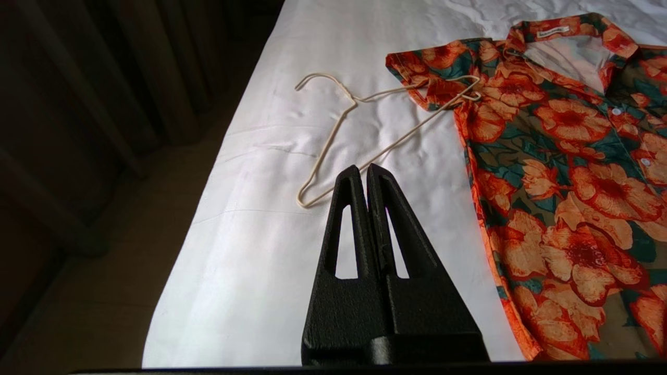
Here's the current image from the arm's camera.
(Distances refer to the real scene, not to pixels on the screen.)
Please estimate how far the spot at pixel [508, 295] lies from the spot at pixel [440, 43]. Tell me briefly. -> My estimate is 550 millimeters.
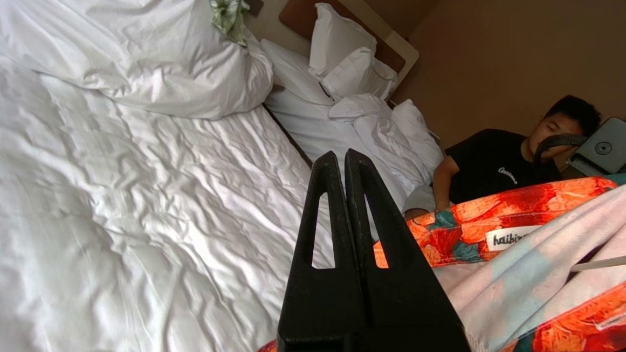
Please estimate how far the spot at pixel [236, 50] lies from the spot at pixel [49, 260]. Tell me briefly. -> My estimate is 693 millimeters.
